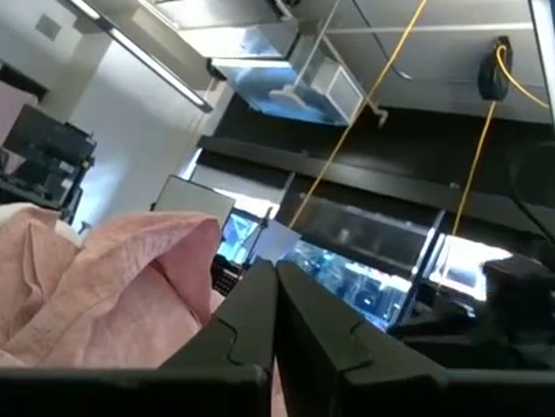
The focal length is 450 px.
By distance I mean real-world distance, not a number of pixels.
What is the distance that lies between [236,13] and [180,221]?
3209 mm

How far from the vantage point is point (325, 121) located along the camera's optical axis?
4137 mm

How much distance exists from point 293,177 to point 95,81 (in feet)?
6.70

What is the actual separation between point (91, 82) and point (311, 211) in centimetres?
232.1

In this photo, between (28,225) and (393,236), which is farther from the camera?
(393,236)

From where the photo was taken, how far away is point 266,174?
4.42 m

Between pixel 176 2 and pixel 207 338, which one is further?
pixel 176 2

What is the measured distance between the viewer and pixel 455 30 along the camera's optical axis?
298.1 cm

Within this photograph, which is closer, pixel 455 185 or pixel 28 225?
pixel 28 225

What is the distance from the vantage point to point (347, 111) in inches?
156.74

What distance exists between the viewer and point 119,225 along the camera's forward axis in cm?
35.8

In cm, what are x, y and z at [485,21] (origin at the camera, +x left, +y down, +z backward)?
(-125.4, -113.5, -280.3)

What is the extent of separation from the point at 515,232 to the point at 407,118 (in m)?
1.33

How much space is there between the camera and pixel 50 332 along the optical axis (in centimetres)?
26.5

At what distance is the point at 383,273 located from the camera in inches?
138.51

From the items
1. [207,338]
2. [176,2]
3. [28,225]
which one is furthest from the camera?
[176,2]

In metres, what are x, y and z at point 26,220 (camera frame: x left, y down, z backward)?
(0.199, 0.009, -0.333)

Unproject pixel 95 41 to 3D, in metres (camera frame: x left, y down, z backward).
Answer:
(1.660, -1.518, -3.871)

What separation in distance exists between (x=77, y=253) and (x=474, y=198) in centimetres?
349.6

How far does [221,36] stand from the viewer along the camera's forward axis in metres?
3.59

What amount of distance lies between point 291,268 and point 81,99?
4.27 metres

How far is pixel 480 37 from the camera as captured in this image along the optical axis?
295.1 centimetres

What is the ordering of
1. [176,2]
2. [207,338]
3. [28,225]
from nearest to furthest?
[207,338]
[28,225]
[176,2]
